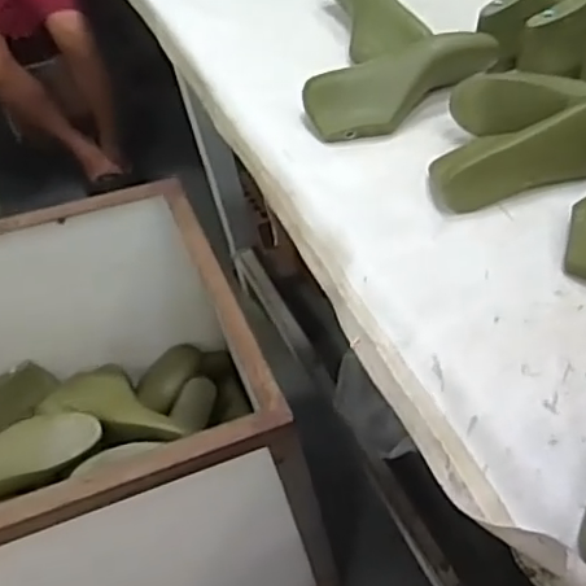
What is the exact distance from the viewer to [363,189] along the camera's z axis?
865mm

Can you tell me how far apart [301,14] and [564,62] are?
1.428 feet

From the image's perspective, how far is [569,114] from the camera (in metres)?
0.798

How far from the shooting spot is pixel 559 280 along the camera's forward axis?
732 mm

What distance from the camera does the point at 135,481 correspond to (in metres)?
0.834

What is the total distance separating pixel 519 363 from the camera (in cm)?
67.3

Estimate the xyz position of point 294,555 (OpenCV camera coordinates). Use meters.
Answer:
(0.007, 0.410, 1.186)

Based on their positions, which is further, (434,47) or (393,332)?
(434,47)

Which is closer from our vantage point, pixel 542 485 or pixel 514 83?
pixel 542 485

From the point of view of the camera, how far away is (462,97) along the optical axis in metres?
0.868

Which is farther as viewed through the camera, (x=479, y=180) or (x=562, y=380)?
(x=479, y=180)

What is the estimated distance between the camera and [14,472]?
45.97 inches

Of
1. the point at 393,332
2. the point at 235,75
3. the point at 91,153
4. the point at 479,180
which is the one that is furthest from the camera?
the point at 91,153

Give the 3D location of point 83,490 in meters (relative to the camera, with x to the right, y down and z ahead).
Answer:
(-0.214, 0.207, 0.821)

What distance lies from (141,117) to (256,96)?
123.5 centimetres

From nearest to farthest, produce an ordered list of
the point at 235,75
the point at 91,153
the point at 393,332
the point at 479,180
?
1. the point at 393,332
2. the point at 479,180
3. the point at 235,75
4. the point at 91,153

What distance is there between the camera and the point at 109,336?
139.6 cm

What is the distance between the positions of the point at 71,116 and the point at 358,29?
1305 millimetres

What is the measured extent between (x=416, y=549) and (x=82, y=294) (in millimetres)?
696

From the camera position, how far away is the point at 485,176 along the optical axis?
81.0 centimetres

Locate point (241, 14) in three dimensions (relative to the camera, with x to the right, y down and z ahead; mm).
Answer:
(-76, -438, 1210)

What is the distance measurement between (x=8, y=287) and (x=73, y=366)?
20.5 cm

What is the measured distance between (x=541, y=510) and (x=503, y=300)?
22.2 cm
